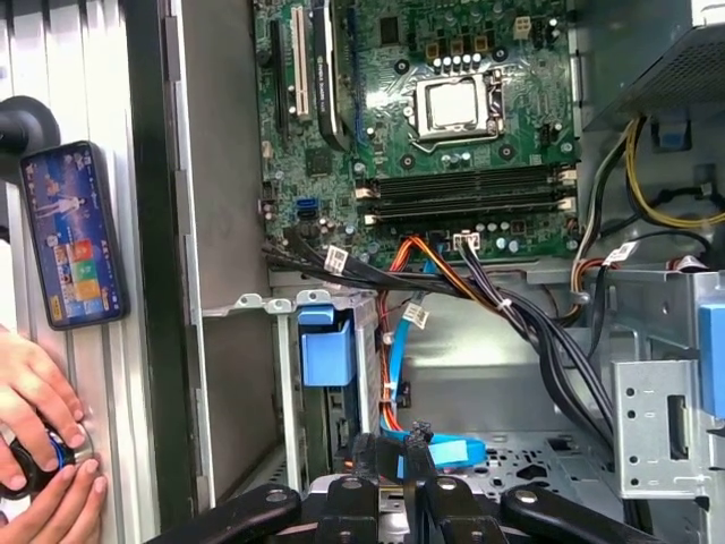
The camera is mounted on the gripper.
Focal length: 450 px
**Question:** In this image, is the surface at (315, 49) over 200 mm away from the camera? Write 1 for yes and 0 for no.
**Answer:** 1

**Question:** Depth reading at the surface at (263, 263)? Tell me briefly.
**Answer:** That's 368 mm.

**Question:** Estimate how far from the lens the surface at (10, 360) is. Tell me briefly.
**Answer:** Maybe 398 mm.

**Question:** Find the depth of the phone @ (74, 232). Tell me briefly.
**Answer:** It's 407 mm away.

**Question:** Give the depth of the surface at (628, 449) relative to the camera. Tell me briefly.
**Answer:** It's roughly 194 mm from the lens.

